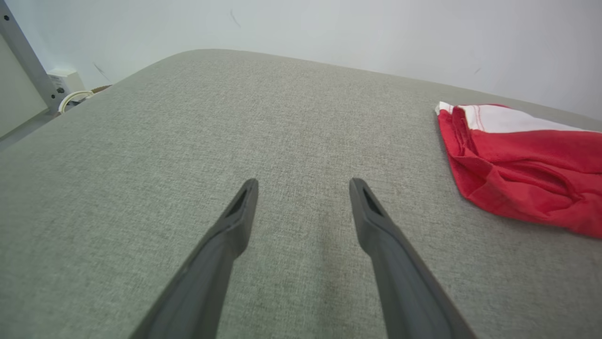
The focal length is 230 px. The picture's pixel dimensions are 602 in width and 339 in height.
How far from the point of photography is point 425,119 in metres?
0.235

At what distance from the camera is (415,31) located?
1.490 feet

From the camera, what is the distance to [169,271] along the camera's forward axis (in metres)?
0.123

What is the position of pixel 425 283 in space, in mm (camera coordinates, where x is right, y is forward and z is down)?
(34, 62, 26)

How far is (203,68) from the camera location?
0.291m

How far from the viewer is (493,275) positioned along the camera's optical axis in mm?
133

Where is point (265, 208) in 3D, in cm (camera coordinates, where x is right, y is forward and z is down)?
(-2.2, 15.1, 1.4)

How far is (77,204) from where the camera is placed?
0.143m

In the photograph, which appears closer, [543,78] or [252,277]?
[252,277]

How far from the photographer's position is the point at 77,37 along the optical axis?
1.782 feet

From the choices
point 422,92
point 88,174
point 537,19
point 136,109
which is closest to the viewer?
point 88,174

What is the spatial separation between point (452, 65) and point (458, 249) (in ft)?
1.675

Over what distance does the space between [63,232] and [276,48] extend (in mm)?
523

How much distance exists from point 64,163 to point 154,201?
89 mm

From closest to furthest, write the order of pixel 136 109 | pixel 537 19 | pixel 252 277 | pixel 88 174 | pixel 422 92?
pixel 252 277 → pixel 88 174 → pixel 136 109 → pixel 422 92 → pixel 537 19

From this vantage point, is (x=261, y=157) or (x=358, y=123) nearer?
(x=261, y=157)

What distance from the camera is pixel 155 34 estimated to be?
52.2 cm

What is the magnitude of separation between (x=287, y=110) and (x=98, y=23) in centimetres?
64.8

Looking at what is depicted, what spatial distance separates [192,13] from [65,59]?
41.7 centimetres

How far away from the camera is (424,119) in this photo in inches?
9.30

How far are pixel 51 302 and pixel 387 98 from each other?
1.043 ft

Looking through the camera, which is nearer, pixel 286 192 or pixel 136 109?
pixel 286 192

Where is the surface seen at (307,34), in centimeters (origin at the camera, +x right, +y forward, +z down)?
(1.7, 48.9, -33.2)
